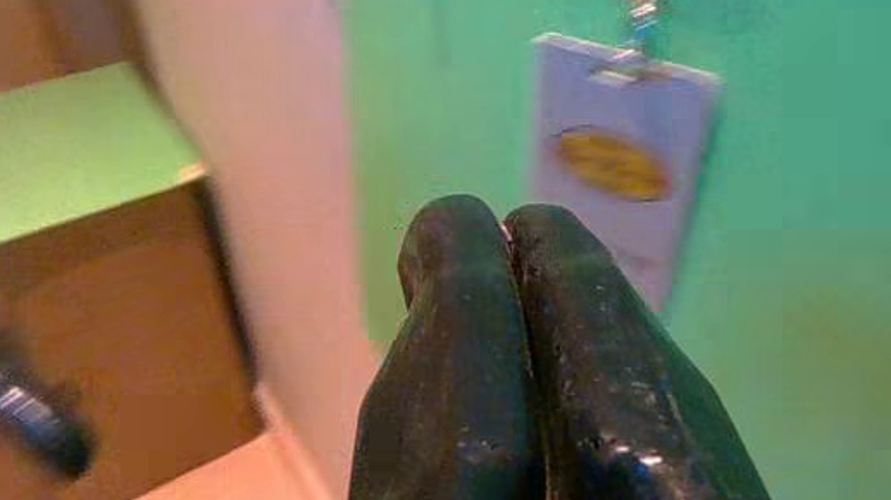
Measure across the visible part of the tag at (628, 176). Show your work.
Physical size: about 4.9 cm
Opposite edges: (534, 154), (693, 192)
Size in pixels = sqrt((693 - 534)^2 + (192 - 154)^2) = 163 px
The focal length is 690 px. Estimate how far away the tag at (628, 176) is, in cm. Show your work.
Distance = focal length * physical size / size in pixels = 690 * 4.9 / 163 = 20.7 cm
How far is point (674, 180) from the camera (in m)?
0.186
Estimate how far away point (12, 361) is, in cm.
18.5
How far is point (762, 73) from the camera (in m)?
0.157
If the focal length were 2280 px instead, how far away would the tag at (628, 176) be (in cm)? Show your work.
Distance = focal length * physical size / size in pixels = 2280 * 4.9 / 163 = 68.5 cm
